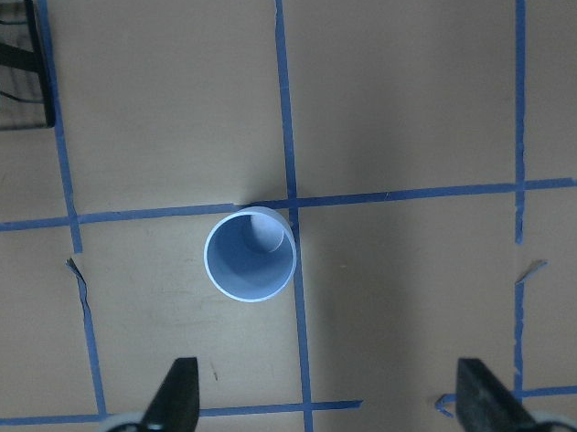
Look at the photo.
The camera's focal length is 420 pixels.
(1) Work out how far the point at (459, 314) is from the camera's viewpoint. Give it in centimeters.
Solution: 43.9
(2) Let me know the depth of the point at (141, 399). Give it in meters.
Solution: 0.472
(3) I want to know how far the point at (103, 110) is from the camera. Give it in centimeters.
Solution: 40.4
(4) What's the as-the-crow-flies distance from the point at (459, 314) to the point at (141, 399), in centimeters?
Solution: 35.8
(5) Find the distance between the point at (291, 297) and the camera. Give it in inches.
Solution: 17.4
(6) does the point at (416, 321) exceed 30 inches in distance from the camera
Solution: No
